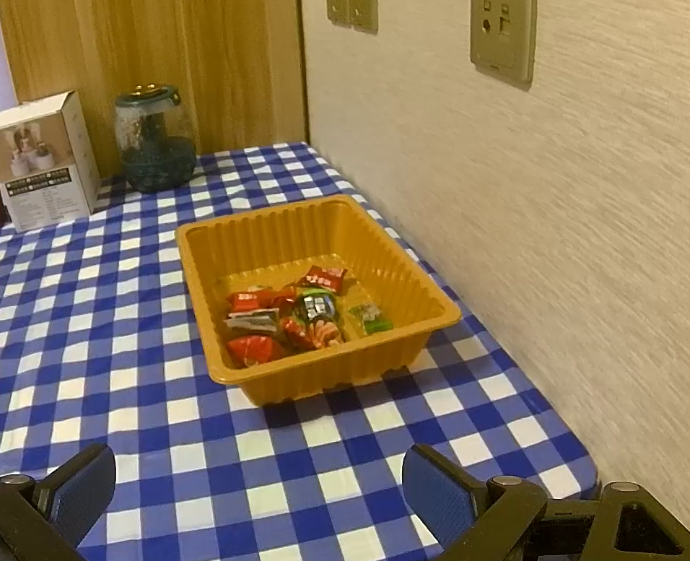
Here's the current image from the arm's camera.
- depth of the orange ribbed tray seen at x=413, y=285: 51.4 centimetres
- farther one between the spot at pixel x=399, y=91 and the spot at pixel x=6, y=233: the spot at pixel x=6, y=233
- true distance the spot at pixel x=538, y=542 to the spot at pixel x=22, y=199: 85.8 centimetres
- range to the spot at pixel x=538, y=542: 8.3 centimetres
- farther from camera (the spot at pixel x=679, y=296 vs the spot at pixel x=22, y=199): the spot at pixel x=22, y=199
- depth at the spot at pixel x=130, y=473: 38.9 centimetres
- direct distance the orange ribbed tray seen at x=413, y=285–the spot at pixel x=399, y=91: 26.3 centimetres
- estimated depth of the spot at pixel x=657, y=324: 33.0 centimetres
